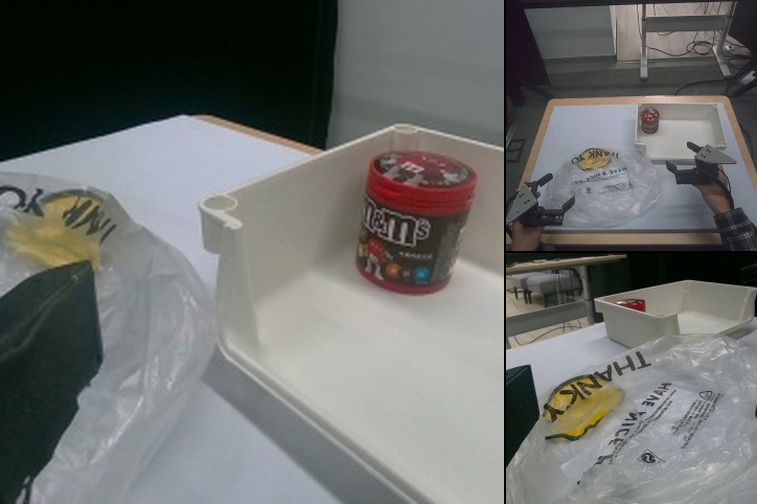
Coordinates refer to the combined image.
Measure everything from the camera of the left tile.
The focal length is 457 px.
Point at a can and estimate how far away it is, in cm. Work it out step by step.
Pixel: (416, 223)
Edges: (363, 204), (461, 231)
Size in pixels = sqrt((461 - 363)^2 + (231 - 204)^2) = 102 px
Actual size ≈ 5.9 cm
Distance from the camera = focal length * actual size / size in pixels = 457 * 5.9 / 102 = 26.4 cm
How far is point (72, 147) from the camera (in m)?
0.511
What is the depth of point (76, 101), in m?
1.118
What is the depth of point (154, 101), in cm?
129.9
